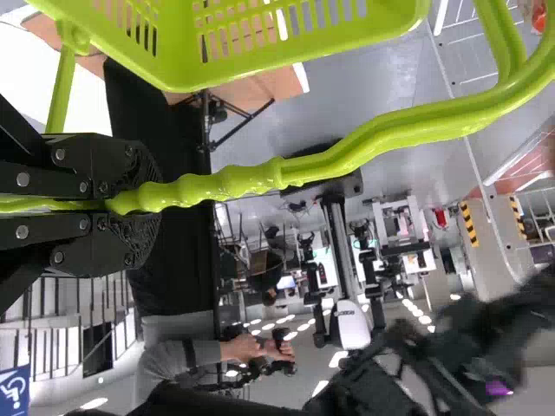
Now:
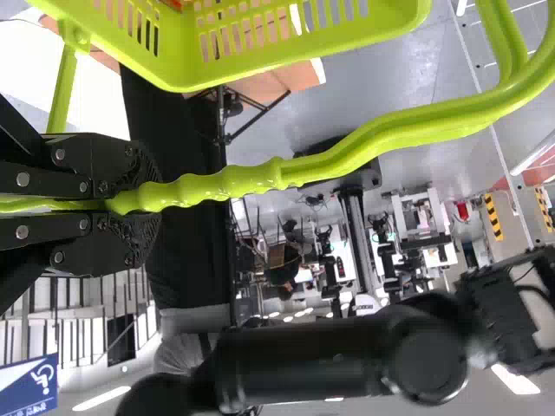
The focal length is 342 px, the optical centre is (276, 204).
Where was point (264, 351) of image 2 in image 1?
moved
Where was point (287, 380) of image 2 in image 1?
moved
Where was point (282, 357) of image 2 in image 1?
moved
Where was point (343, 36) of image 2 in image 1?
moved
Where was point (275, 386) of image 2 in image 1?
moved
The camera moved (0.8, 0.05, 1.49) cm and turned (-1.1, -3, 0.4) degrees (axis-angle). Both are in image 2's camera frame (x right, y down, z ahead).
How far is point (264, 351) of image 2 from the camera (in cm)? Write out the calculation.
In image 1: it moved, so can't triangulate
Depth ≈ 32.8 cm
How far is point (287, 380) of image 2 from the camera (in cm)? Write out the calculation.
In image 1: it moved, so can't triangulate
Depth ≈ 31.5 cm
